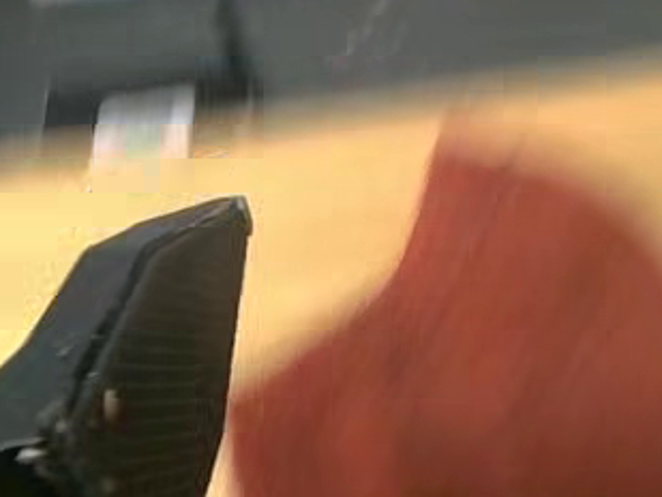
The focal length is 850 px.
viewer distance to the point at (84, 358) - 7.2cm.
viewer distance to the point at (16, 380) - 7.3cm.
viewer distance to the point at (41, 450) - 6.7cm.
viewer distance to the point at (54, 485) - 6.9cm.
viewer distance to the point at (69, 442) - 6.7cm.
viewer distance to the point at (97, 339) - 7.4cm.
